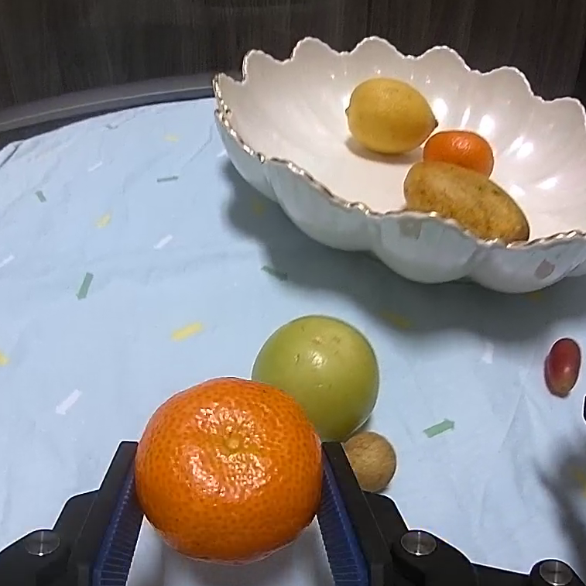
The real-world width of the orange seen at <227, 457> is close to 0.041 m.
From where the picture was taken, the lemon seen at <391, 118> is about 0.278 m away.
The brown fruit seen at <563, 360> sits 0.179 m from the camera.
